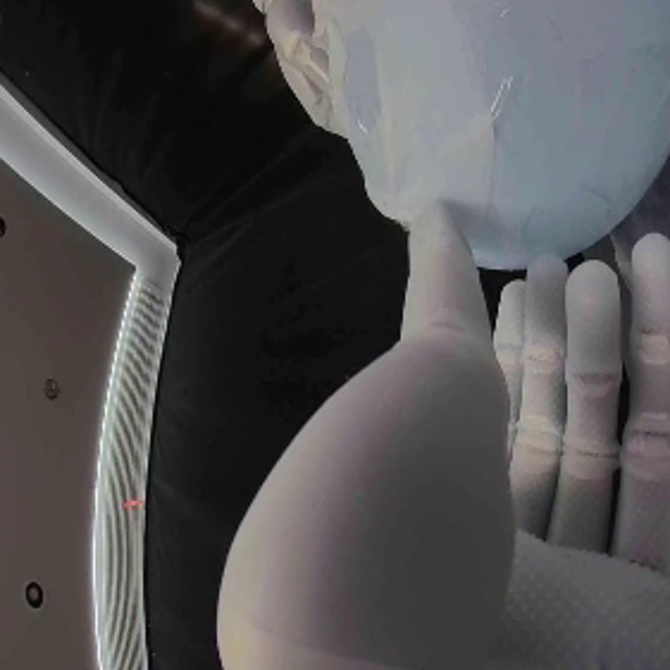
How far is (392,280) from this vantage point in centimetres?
86.8

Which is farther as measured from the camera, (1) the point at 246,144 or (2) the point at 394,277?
(1) the point at 246,144

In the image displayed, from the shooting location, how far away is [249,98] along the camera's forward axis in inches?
52.86

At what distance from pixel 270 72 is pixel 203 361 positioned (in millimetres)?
1015

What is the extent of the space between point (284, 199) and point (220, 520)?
3.329 ft

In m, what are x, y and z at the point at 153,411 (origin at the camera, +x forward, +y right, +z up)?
(1.548, -0.944, -0.290)

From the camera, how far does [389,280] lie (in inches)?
34.37

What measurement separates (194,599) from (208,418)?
545 millimetres

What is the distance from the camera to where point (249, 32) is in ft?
3.767

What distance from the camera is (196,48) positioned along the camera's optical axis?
1184 millimetres

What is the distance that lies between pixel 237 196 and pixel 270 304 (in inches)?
29.55

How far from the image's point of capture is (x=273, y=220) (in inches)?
52.94

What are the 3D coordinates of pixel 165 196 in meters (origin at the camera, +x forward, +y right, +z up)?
(1.694, -0.981, 0.613)

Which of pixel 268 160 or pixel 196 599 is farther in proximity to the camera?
pixel 268 160

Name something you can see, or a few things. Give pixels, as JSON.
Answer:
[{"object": "balloon", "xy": [518, 13]}]

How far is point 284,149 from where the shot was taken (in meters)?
1.497

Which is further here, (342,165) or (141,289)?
(141,289)

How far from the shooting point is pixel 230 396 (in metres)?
1.146
